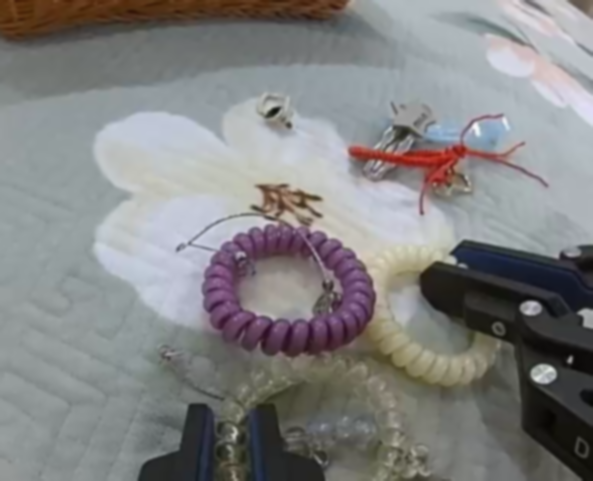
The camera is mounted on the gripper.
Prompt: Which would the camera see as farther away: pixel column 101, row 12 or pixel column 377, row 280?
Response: That's pixel column 101, row 12.

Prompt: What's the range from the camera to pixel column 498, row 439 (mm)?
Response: That's 138 millimeters.

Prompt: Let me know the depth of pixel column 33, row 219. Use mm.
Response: About 145 millimeters from the camera.

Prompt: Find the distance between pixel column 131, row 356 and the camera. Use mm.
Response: Roughly 124 millimeters from the viewpoint.

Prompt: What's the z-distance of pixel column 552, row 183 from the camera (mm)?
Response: About 257 millimeters from the camera.

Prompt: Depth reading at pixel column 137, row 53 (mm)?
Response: Approximately 232 millimeters.

